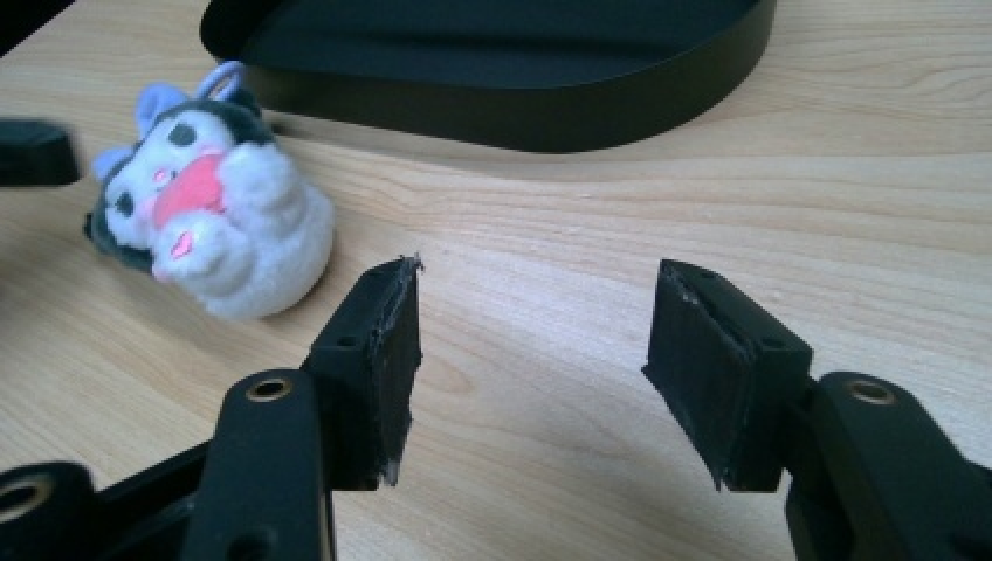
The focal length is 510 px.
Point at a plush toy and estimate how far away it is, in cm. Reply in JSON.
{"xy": [221, 220], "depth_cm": 15.8}
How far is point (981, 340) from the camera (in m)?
0.123
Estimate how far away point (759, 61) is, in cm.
19.3
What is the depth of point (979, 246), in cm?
13.5
